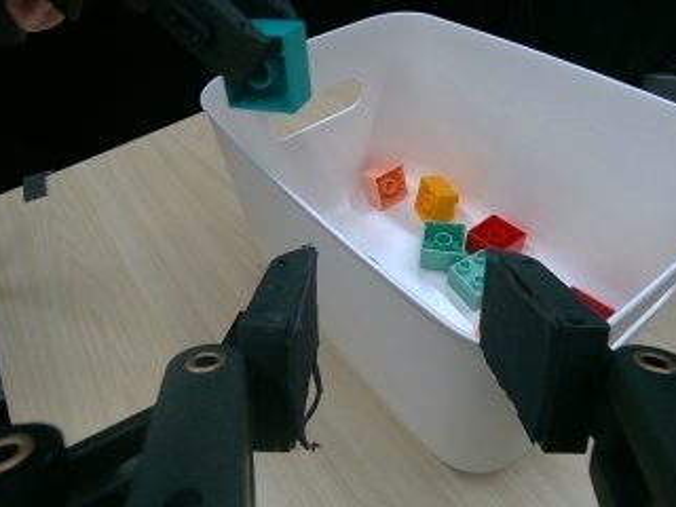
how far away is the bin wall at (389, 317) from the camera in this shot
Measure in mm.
That's 195 millimeters.
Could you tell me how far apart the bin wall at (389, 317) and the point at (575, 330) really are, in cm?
It's about 12.9 centimeters.
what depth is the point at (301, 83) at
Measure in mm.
189 millimeters, roughly.
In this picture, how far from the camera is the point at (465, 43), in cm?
Somewhere near 29.9 centimeters.
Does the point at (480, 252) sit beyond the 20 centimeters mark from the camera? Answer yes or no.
yes
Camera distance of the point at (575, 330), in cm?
Looks like 6.7 centimeters.
